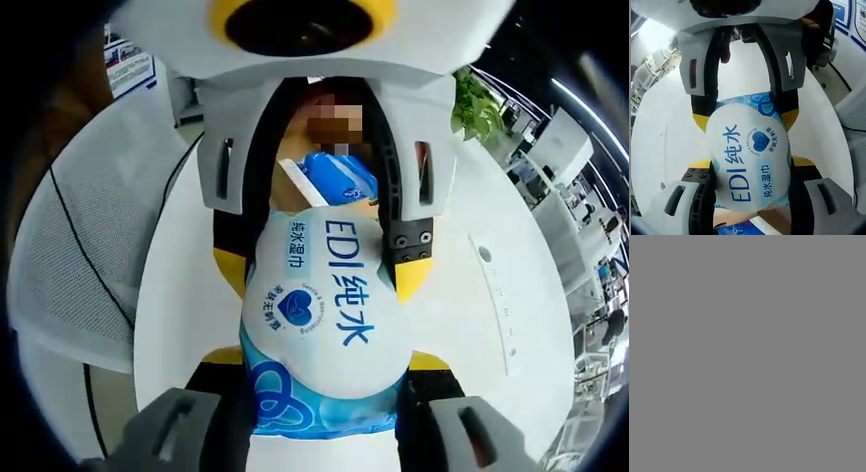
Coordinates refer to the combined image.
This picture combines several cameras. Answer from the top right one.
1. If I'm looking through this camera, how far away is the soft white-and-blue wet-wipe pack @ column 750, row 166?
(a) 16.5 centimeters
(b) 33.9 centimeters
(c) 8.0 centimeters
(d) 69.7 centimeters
c
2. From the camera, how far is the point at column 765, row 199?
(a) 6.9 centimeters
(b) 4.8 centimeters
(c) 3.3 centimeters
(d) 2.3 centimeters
a
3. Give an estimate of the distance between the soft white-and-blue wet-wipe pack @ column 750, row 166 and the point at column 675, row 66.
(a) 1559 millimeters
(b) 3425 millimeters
b
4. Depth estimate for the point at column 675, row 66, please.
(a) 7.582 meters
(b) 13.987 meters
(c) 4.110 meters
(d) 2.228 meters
d
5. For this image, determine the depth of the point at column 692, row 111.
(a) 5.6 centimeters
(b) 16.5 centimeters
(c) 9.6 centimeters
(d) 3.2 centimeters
c
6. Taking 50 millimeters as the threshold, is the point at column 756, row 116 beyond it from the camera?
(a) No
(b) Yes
b
